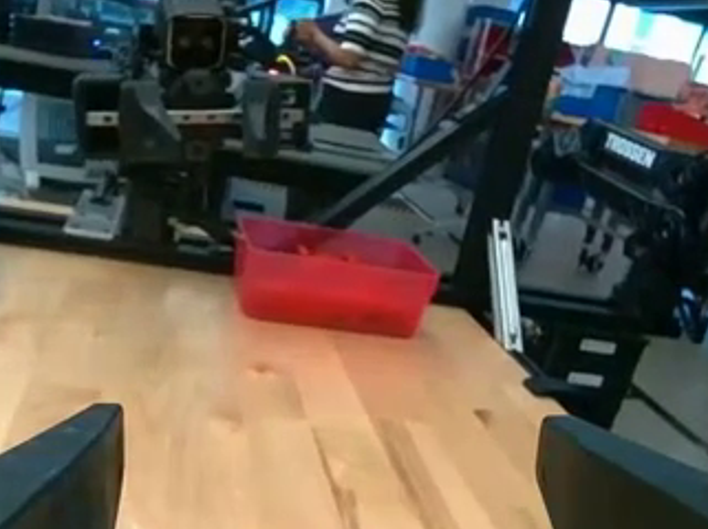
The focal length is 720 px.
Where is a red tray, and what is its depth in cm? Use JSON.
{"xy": [325, 276], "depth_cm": 65.5}
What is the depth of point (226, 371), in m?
0.552
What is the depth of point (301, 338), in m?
0.645
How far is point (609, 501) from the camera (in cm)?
9.2
